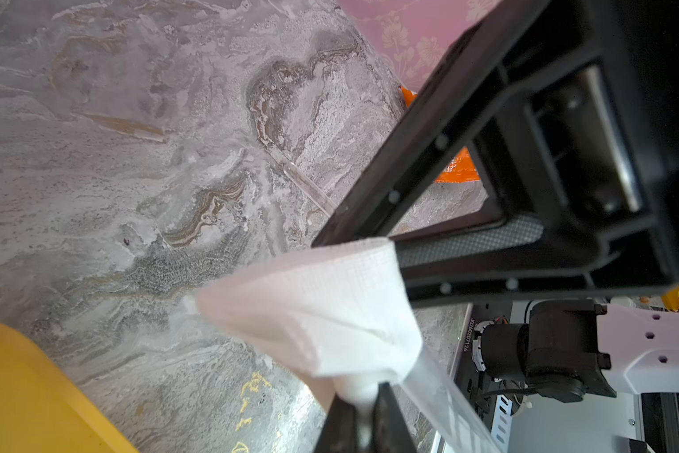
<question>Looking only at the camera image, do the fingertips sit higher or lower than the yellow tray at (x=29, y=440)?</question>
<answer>higher</answer>
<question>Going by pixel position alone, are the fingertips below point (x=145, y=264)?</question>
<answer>yes</answer>
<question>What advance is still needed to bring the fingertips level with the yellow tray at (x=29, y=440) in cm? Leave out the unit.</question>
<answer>3.5</answer>
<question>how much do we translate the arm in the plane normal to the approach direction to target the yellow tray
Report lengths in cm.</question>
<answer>18.6 to the left and 8.7 down</answer>
